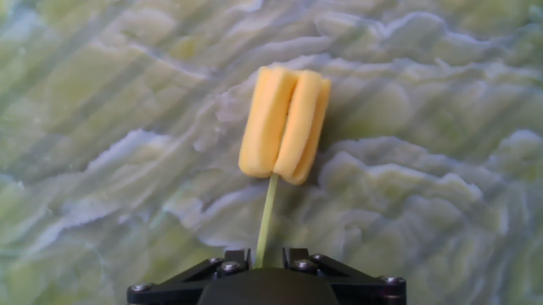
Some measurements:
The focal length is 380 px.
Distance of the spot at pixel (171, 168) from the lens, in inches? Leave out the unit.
10.7
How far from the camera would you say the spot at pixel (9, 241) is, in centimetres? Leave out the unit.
26.6
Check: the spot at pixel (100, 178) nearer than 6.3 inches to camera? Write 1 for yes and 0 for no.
0
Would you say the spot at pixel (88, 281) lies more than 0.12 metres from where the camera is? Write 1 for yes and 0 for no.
1
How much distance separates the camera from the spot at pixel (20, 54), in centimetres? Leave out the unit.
26.4
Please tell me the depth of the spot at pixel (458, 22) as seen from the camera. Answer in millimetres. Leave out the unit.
284
